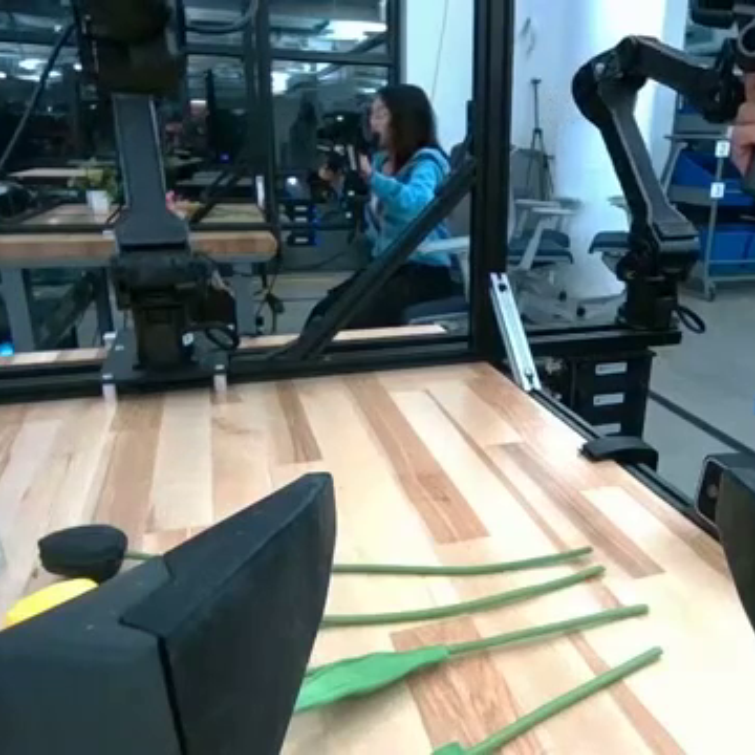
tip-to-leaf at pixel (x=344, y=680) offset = 7.6 centimeters to the left, then 20.0 centimeters down, then 17.3 centimeters forward
